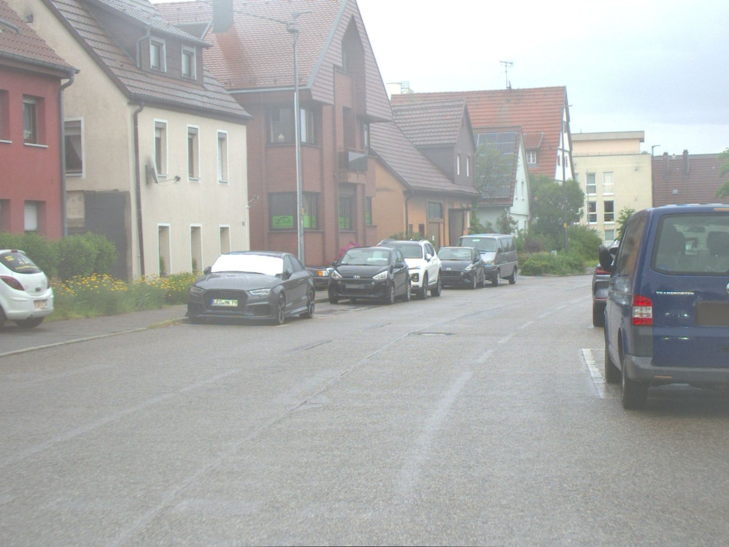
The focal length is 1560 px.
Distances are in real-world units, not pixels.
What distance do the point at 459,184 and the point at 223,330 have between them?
48596 millimetres

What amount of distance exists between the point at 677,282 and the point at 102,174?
28.2 meters

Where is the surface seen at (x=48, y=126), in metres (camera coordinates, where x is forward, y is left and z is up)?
(35.73, 7.25, 3.33)

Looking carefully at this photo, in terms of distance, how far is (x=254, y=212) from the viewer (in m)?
48.1

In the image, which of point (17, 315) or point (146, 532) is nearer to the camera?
point (146, 532)

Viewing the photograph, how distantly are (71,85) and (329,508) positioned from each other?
93.1 feet

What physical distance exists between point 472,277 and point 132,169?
659 inches

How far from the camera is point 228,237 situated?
151 ft

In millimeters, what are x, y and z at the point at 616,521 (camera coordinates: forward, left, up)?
(9034, -1454, -1424)

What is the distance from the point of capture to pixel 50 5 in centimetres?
4073

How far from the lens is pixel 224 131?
45710mm

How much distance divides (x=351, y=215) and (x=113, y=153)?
62.2ft

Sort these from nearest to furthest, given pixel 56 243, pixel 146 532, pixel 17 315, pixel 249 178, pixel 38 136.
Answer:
1. pixel 146 532
2. pixel 17 315
3. pixel 56 243
4. pixel 38 136
5. pixel 249 178

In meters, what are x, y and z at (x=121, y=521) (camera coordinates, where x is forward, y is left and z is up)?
(8.75, 1.36, -1.38)

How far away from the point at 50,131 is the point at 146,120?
4878 millimetres

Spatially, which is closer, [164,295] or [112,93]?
[164,295]

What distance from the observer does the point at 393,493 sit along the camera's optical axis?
32.3 feet

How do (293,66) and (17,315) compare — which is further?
(293,66)

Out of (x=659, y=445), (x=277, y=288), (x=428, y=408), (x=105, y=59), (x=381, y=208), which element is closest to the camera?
(x=659, y=445)

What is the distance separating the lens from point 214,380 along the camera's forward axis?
723 inches

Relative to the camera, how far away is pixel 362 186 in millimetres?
60117

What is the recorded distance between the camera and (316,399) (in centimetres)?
1605

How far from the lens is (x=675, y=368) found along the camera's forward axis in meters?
14.0
